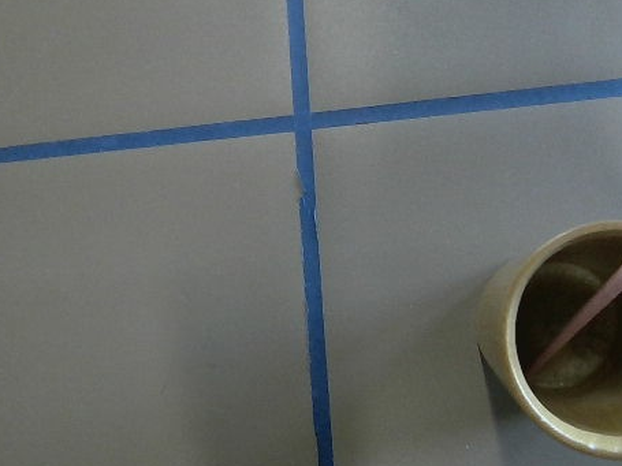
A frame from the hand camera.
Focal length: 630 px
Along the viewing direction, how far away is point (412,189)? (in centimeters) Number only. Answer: 36
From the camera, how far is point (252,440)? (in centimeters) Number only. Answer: 37
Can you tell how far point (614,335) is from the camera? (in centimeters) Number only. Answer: 33
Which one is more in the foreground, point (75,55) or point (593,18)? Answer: point (593,18)
